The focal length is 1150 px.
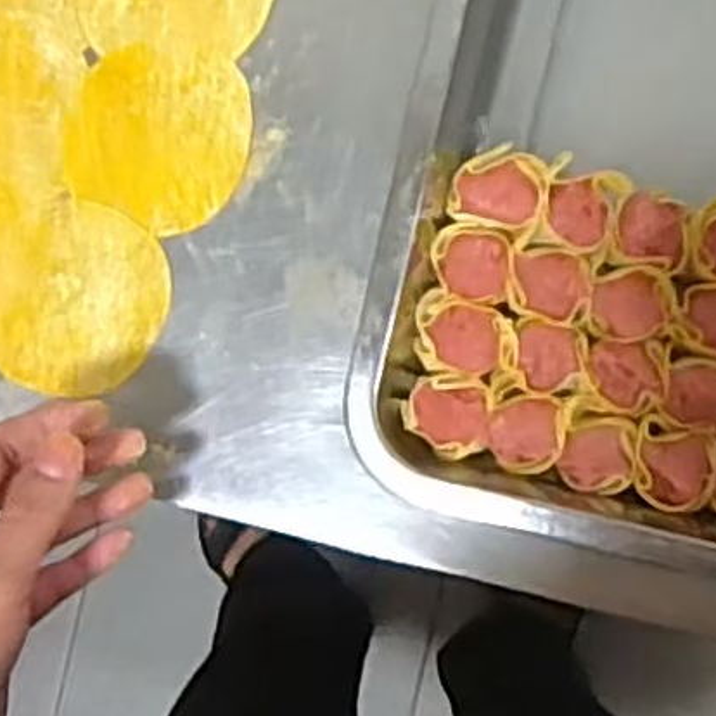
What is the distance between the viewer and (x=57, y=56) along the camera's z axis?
503mm

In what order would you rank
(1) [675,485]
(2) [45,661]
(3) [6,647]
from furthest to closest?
(2) [45,661]
(1) [675,485]
(3) [6,647]

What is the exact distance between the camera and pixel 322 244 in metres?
0.489

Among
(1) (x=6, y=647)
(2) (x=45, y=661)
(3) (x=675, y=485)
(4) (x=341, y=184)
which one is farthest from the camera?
(2) (x=45, y=661)

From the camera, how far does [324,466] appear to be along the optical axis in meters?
0.488

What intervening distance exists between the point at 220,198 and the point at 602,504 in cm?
20.3

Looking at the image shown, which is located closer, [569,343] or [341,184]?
[569,343]

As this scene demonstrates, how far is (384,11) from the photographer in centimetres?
48.7

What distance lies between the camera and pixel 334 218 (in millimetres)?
489

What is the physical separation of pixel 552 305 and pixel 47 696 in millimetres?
1034

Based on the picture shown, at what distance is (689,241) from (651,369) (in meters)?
0.051

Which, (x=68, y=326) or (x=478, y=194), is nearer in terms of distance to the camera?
(x=478, y=194)

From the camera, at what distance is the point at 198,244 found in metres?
0.491

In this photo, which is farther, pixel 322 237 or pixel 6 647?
pixel 322 237

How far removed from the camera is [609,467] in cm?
43.2

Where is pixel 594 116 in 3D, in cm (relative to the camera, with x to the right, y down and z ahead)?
(9.9, -10.1, 48.6)

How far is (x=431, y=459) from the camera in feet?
1.508

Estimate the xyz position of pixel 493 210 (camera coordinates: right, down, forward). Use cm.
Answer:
(5.2, -5.7, 44.6)

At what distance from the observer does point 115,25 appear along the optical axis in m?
0.500

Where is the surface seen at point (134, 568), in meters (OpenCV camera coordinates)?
(-0.266, 0.250, 1.358)

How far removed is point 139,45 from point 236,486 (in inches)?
7.63

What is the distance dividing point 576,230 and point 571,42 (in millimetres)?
94

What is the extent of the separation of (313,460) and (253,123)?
0.477ft
